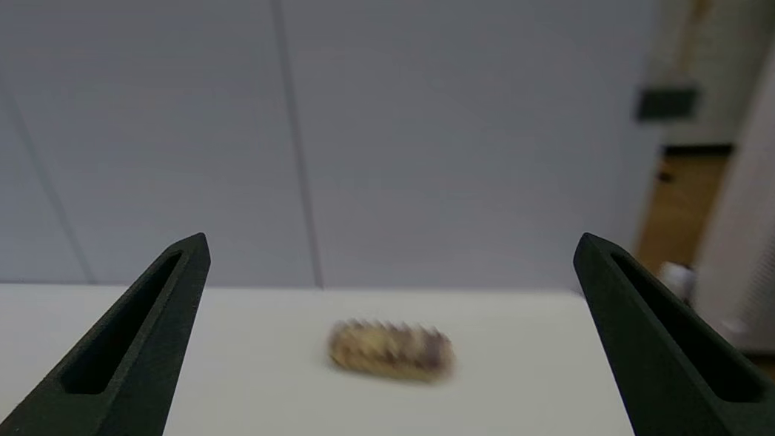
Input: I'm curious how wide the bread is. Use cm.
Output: 6.4cm.
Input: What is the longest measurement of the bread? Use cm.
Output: 15.0cm.
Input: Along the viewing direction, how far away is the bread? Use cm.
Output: 55.9cm.
